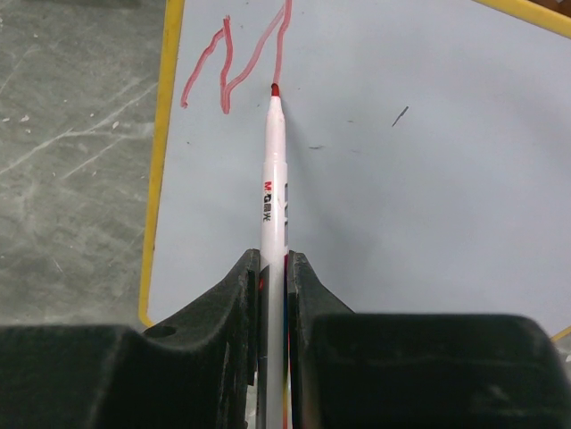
How much distance separates the camera from the spot at pixel (177, 160), in cm? Roughly is fine.
18 cm
what is distance between the spot at pixel (335, 259) and the white marker at (273, 179)
(in cm) Roughly is fine.
11 cm
For this image, determine the depth of the white marker at (273, 179). (in cm) Roughly is fine.
15 cm
depth from camera for the spot at pixel (4, 236)
(in cm) Roughly is fine.
30 cm
is the spot at pixel (407, 88) closer than 7.7 cm to the camera
no
